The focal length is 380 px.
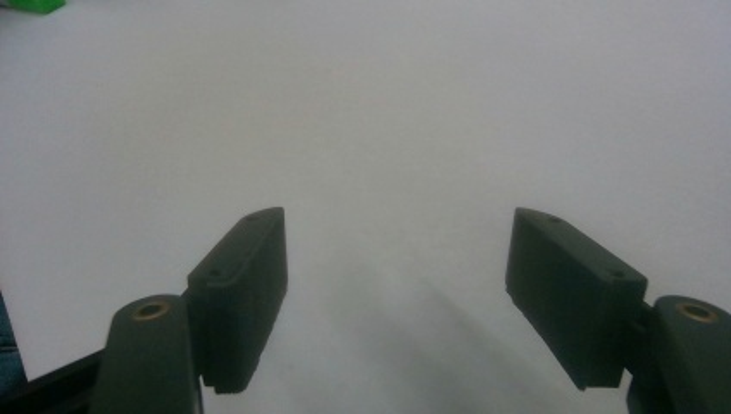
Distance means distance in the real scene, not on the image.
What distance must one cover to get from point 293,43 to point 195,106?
9.5 centimetres

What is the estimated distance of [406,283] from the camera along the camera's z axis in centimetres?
15.6

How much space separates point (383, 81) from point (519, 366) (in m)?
0.186

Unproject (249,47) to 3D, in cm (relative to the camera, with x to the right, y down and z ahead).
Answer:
(-9.4, -12.9, 30.2)

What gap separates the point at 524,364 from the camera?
0.132 meters

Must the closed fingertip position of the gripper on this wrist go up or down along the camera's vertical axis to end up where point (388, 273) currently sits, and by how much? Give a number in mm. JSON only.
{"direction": "down", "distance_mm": 22}

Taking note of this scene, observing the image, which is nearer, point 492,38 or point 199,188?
point 199,188

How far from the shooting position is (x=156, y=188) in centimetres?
20.6

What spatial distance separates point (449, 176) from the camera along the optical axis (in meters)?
0.190

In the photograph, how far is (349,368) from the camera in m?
0.137

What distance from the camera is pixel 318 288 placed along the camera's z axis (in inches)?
6.25

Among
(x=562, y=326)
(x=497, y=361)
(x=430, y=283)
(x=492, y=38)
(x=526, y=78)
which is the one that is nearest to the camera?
(x=562, y=326)

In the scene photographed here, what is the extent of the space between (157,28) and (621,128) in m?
0.390

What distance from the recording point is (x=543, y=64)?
0.239 metres

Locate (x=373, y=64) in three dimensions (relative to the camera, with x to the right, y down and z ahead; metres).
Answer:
(0.006, -0.100, 0.263)

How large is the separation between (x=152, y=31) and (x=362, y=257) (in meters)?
0.328

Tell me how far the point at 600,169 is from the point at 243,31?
0.295 meters

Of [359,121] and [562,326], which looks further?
[359,121]

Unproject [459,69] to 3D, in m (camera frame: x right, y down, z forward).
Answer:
(0.062, -0.090, 0.246)

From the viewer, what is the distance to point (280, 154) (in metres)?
0.213

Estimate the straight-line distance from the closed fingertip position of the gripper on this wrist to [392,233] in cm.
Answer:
6.2

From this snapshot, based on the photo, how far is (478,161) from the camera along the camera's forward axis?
0.194 metres

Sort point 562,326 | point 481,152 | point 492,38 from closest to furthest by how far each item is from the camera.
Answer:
point 562,326, point 481,152, point 492,38

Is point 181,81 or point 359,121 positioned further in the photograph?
point 181,81

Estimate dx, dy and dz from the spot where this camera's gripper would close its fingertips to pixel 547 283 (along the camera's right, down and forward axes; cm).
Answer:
(3.3, 1.1, -2.7)

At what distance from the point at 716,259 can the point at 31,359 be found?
0.906 ft

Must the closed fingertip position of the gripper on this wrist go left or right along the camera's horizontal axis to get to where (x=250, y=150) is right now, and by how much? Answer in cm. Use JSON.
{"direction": "left", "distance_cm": 7.5}
